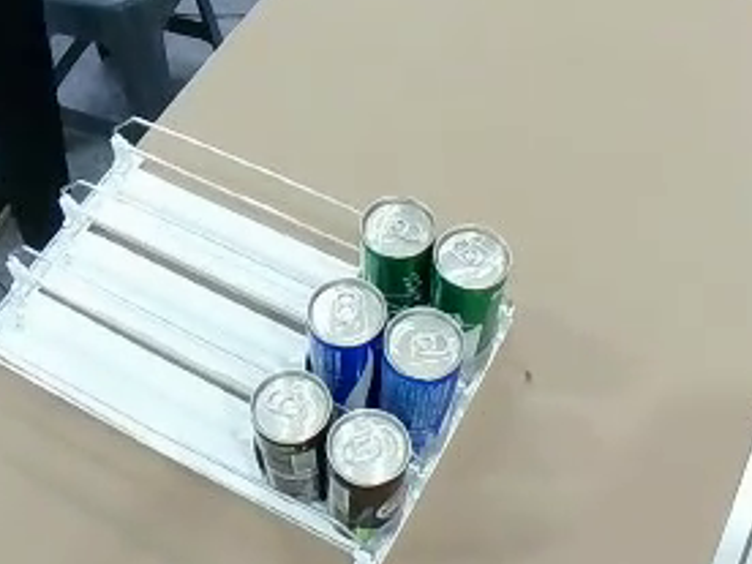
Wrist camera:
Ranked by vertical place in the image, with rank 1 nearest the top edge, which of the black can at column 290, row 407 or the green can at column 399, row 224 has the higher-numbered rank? the black can
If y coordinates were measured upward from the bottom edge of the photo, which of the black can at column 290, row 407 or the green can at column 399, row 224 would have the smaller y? the black can
